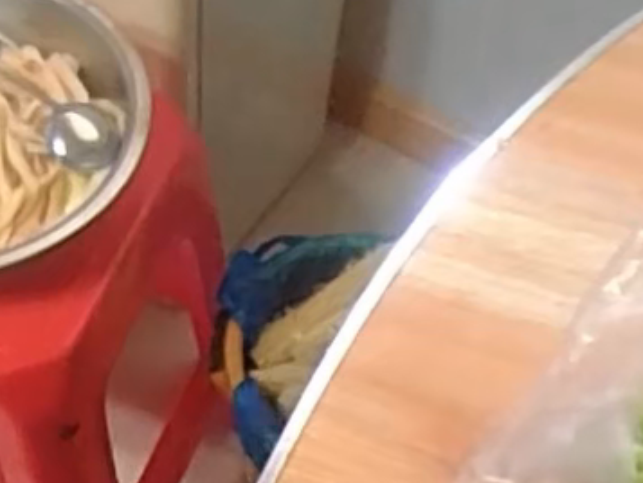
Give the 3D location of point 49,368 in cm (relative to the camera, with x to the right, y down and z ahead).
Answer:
(-18.7, 8.7, 74.9)

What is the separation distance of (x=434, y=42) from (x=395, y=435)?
103.2 centimetres

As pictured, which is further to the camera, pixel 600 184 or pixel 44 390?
pixel 44 390

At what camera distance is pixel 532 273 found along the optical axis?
47.5 cm

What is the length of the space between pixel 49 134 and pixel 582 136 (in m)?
0.41

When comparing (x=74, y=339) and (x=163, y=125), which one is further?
(x=163, y=125)

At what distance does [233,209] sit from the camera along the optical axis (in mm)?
1569

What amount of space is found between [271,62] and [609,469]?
45.06 inches

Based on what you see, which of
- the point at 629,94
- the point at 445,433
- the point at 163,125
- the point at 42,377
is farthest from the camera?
the point at 163,125

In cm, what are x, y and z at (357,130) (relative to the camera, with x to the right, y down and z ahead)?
(4.5, -14.4, 148.7)

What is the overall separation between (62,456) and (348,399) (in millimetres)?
405

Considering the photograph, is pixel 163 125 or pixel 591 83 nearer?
pixel 591 83

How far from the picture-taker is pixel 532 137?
1.705 feet

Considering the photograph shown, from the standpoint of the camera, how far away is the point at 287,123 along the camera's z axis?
59.50 inches

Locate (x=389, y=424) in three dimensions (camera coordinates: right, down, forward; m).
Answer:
(0.025, 0.069, 0.423)

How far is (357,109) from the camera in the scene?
1.47 metres

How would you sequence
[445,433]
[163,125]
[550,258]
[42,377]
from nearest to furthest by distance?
[445,433] < [550,258] < [42,377] < [163,125]

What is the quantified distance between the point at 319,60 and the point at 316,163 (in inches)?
5.43

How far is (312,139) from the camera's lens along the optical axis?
1512 mm

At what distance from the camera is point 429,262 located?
0.47 metres

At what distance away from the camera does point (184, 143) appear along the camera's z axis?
2.833 feet

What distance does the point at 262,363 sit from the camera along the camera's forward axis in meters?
0.98

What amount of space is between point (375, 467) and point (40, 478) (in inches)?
17.25
